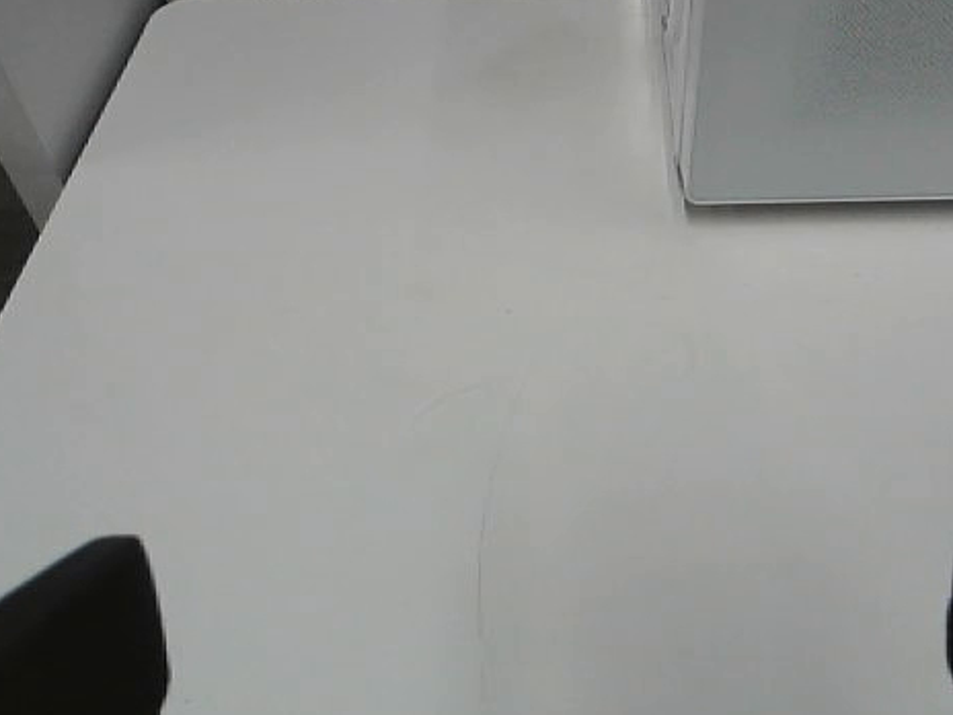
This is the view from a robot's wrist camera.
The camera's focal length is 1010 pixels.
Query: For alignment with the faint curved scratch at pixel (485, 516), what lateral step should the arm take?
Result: Left: 2.7 centimetres.
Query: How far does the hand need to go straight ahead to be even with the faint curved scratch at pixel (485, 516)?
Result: 27.7 centimetres.
